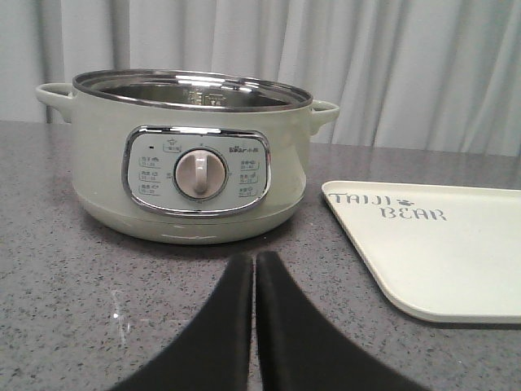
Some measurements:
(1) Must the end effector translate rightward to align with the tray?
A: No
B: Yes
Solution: B: Yes
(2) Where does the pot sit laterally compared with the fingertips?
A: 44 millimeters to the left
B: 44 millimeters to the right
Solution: A: 44 millimeters to the left
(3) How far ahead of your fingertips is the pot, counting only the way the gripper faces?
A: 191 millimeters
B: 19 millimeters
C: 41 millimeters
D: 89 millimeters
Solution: A: 191 millimeters
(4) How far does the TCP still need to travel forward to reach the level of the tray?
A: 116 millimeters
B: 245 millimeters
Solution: B: 245 millimeters
